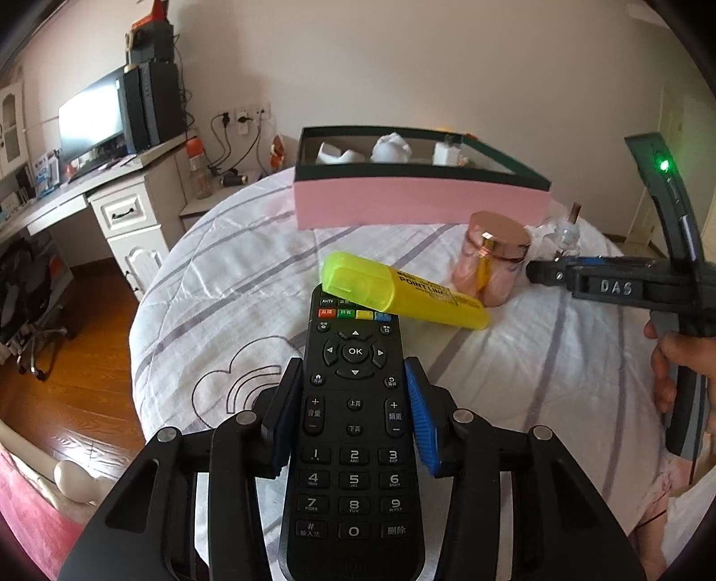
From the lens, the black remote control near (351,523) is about 0.063 m away.
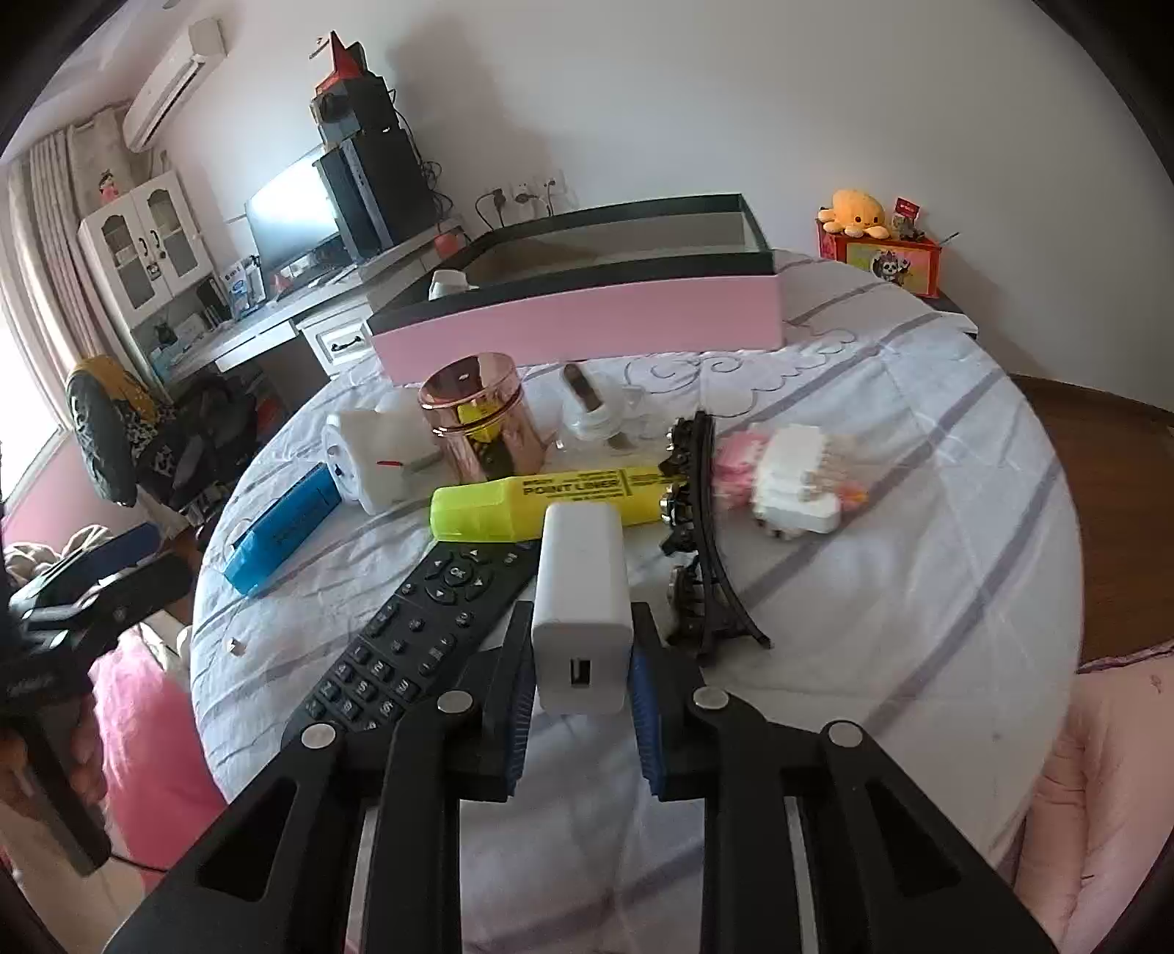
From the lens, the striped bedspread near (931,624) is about 0.104 m away.
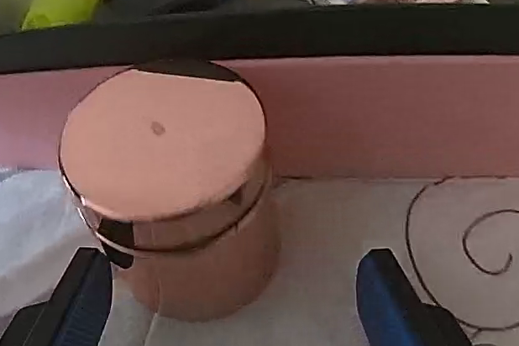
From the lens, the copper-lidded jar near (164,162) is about 0.102 m away.
